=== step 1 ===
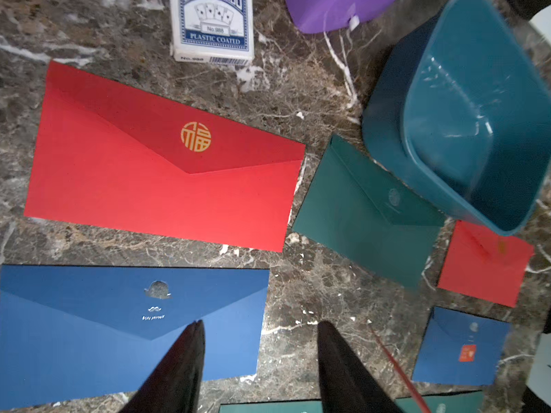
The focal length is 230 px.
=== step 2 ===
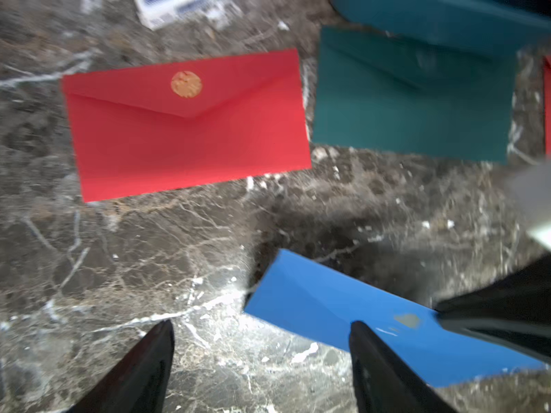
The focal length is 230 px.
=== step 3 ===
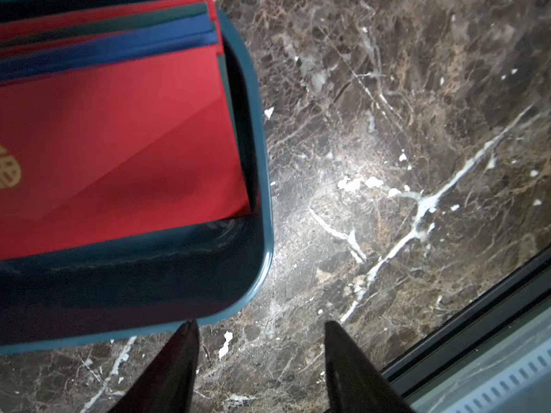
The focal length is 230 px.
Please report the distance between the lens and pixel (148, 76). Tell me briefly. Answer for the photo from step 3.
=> Along the camera's viewing axis, pixel (148, 76) is 0.093 meters out.
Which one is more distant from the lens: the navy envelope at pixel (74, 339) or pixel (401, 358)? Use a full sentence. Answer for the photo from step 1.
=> Comparing how far the navy envelope at pixel (74, 339) and pixel (401, 358) are from the camera, the farther is pixel (401, 358).
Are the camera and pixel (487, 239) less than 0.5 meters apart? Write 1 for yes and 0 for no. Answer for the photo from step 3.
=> 1
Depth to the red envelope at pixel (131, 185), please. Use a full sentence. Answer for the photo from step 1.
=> The red envelope at pixel (131, 185) sits 0.186 meters from the camera.
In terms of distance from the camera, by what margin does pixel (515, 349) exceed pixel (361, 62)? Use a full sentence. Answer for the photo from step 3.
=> Relative to the camera, pixel (515, 349) is deeper than pixel (361, 62) by 0.093 meters.
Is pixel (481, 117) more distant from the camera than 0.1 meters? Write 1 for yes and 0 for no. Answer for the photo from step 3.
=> 1
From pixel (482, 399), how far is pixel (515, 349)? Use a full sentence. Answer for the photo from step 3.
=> The actual distance between pixel (482, 399) and pixel (515, 349) is close to 0.067 meters.
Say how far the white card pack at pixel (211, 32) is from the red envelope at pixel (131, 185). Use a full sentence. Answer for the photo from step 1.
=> From the white card pack at pixel (211, 32) to the red envelope at pixel (131, 185) it is 0.135 meters.
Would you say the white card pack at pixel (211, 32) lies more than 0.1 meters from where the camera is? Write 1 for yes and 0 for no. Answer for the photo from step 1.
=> 1
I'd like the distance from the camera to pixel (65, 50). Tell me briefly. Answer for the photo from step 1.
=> The camera depth at pixel (65, 50) is 0.156 meters.
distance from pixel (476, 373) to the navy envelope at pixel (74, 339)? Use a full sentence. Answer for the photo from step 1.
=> The straight-line distance between pixel (476, 373) and the navy envelope at pixel (74, 339) is 0.592 meters.
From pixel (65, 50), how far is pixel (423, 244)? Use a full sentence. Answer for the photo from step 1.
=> The real-world distance between pixel (65, 50) and pixel (423, 244) is approximately 0.435 meters.
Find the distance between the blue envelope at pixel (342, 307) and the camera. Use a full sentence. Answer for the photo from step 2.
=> The blue envelope at pixel (342, 307) lies at roughly 0.193 meters from the camera.
